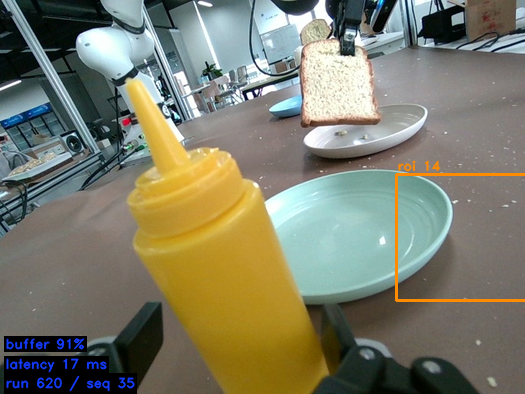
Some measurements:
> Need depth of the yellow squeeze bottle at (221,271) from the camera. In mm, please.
roughly 96 millimeters
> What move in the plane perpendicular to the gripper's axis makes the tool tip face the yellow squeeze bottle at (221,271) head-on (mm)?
left by 3 millimeters; up by 45 millimeters
